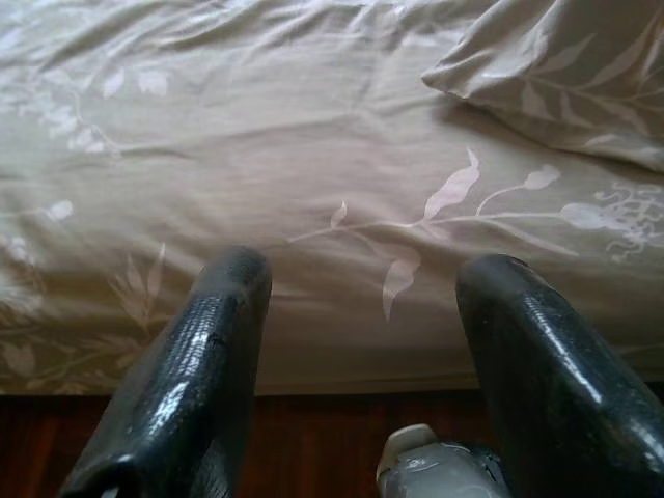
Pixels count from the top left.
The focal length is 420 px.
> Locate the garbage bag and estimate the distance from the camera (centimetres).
no garbage bag in view
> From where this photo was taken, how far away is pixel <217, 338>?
6.2 centimetres
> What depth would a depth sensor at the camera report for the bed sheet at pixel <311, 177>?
33.3 centimetres
